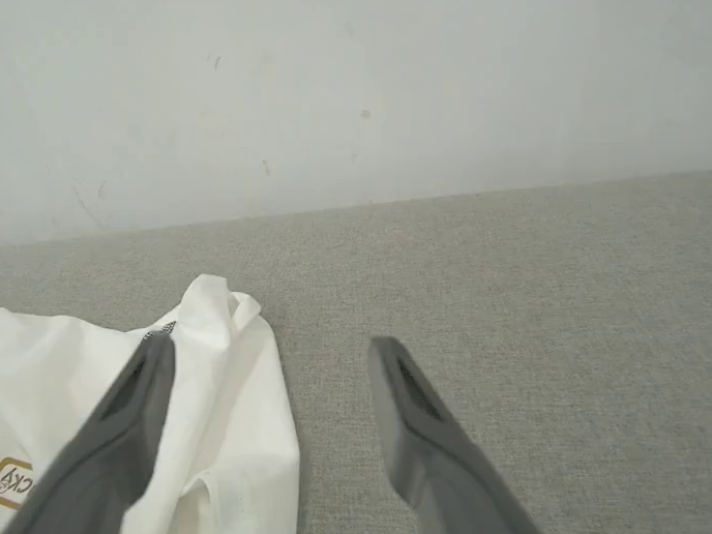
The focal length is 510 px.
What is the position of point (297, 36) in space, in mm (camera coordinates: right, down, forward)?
(-61, -236, 528)

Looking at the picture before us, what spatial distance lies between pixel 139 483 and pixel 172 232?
440 millimetres

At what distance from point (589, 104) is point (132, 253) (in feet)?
1.600

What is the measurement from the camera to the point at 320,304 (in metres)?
0.347

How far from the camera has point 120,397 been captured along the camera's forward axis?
83 mm

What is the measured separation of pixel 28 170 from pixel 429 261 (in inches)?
21.65

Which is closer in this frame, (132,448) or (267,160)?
(132,448)

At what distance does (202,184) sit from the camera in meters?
0.629

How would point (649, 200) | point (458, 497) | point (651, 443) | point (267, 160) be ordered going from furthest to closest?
point (267, 160)
point (649, 200)
point (651, 443)
point (458, 497)

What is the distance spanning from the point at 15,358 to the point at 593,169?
0.599 m

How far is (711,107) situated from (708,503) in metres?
0.487

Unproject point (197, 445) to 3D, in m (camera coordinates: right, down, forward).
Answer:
(-0.077, 0.087, 0.237)

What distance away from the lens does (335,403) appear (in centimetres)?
27.6

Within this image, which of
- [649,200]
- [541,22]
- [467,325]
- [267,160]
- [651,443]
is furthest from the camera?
[267,160]

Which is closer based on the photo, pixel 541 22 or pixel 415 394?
pixel 415 394

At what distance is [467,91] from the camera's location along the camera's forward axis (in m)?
0.565

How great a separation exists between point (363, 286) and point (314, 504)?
16.4 centimetres

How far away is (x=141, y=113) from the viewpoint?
574 mm

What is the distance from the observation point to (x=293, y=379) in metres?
0.291

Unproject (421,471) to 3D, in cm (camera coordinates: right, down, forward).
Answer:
(1.0, 3.2, 8.0)

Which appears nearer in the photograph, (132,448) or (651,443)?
(132,448)

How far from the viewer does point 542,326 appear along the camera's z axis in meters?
0.316

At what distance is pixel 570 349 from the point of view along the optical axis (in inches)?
11.84
